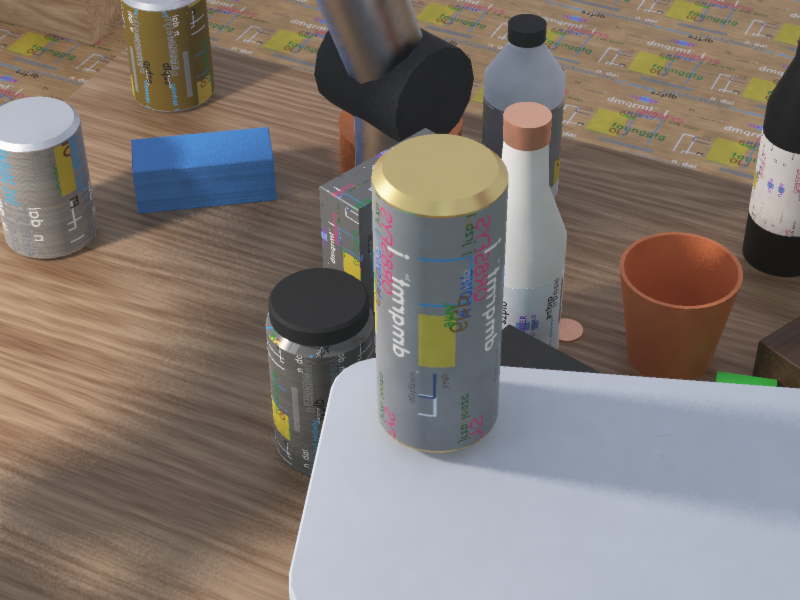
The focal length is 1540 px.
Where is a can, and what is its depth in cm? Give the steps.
Position in the image: (44, 179)
Edge pixels: (28, 97), (55, 257)
Size in the image = sqrt((55 - 28)^2 + (257 - 97)^2) = 162 px
True size: about 12.6 cm
Depth = focal length * true size / size in the image = 1540 * 12.6 / 162 = 119.8 cm
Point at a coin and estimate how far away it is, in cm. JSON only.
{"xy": [570, 330], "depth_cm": 115.2}
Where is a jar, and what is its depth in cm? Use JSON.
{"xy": [312, 353], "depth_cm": 96.5}
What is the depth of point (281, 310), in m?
0.97
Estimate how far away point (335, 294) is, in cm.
98.0
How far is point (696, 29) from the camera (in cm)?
333.0
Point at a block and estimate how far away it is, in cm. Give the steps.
Position in the image: (203, 170)
Edge pixels: (133, 176), (273, 163)
Size in the image = sqrt((273 - 133)^2 + (176 - 163)^2) = 141 px
True size: about 11.3 cm
Depth = focal length * true size / size in the image = 1540 * 11.3 / 141 = 123.4 cm
